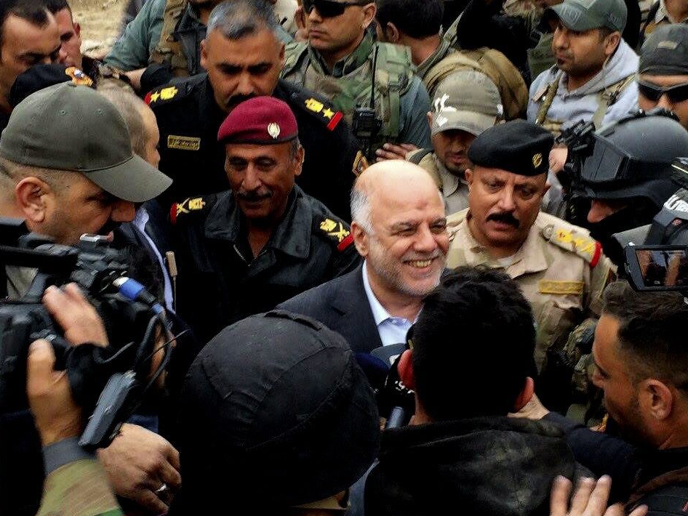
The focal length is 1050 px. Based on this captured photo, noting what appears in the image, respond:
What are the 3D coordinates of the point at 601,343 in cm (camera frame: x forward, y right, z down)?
(290, 71, 24)

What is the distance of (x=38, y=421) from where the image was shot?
216cm

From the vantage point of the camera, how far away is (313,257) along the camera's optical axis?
4.45m

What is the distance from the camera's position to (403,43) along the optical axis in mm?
5932

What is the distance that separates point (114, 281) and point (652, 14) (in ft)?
19.1

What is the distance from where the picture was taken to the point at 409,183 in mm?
3931

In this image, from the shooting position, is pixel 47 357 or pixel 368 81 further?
pixel 368 81

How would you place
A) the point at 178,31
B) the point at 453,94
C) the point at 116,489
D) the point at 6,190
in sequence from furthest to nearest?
the point at 178,31
the point at 453,94
the point at 6,190
the point at 116,489

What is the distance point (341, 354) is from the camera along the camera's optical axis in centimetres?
225

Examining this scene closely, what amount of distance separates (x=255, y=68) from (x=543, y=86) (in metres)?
1.62

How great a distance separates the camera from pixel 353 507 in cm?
238

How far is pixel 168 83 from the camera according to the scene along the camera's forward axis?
5392 mm

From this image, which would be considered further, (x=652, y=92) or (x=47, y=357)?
(x=652, y=92)

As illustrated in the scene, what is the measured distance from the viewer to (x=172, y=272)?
4232 mm

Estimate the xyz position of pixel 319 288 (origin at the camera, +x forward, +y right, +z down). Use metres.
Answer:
(4.00, -0.09, 0.11)

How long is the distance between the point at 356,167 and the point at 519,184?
128 centimetres

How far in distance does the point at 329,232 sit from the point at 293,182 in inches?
10.7

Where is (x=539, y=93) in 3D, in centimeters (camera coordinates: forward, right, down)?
(563, 106, -89)

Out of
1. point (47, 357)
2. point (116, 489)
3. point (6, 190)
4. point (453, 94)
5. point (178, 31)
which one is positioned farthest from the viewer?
point (178, 31)

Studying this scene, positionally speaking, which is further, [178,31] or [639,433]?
[178,31]

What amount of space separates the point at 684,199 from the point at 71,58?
12.7 ft

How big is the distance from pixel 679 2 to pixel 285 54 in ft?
8.38

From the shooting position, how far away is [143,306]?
2401mm
